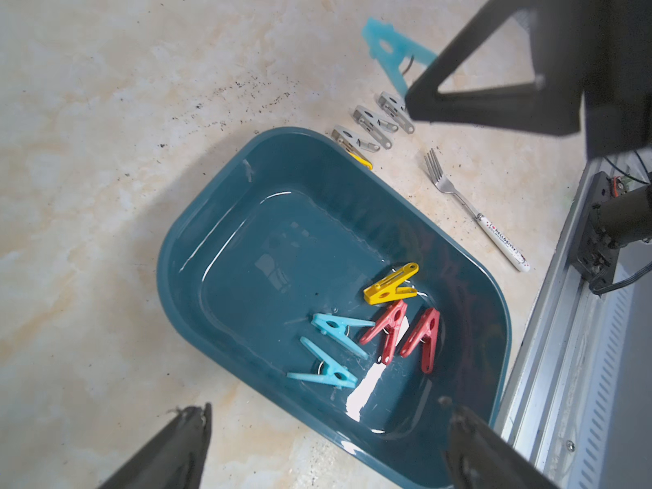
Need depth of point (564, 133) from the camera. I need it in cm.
approximately 12.2cm
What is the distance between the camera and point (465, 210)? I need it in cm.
approximately 33.4cm
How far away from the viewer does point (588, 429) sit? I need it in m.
approximately 0.306m
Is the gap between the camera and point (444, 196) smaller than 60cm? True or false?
true
